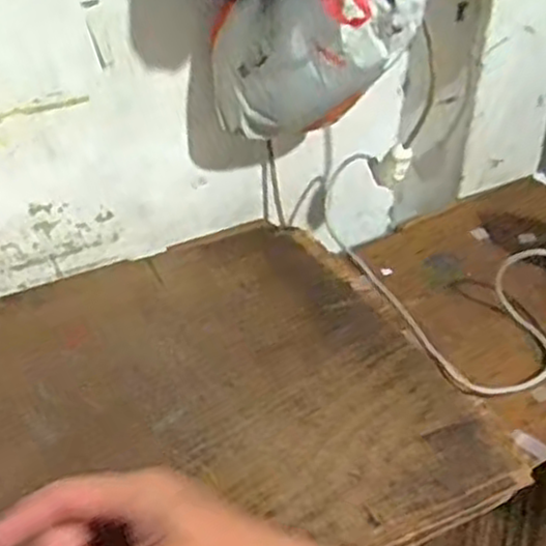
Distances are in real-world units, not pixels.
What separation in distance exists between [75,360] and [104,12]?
46.2 centimetres

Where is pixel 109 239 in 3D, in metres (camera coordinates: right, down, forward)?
(-0.262, -0.051, 1.260)

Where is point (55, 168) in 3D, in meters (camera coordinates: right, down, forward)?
(-0.321, -0.152, 1.170)

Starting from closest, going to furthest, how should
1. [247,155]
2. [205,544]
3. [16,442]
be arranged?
1. [205,544]
2. [16,442]
3. [247,155]

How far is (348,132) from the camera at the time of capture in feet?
4.550

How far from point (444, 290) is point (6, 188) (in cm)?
66.6

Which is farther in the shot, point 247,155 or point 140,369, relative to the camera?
point 247,155

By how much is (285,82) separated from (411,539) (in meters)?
0.589

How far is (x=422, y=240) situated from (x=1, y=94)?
27.22 inches

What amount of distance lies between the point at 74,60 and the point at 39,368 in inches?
16.50

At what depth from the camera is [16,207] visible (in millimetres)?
1178

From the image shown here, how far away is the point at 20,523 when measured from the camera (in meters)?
0.375

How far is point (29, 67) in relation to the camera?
1.071 metres

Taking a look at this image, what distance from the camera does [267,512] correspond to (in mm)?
859

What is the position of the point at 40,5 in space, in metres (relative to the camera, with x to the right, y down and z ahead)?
(-0.297, -0.339, 1.031)

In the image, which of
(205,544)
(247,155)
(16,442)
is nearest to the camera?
(205,544)

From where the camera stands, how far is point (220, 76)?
1.116 meters

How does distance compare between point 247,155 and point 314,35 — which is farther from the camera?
point 247,155

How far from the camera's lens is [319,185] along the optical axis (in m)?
1.420

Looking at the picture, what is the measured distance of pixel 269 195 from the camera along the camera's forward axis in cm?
136.2

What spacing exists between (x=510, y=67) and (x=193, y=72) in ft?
1.601

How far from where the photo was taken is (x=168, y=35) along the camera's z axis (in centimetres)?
118.4

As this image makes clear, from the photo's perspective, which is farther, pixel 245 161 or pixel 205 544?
pixel 245 161
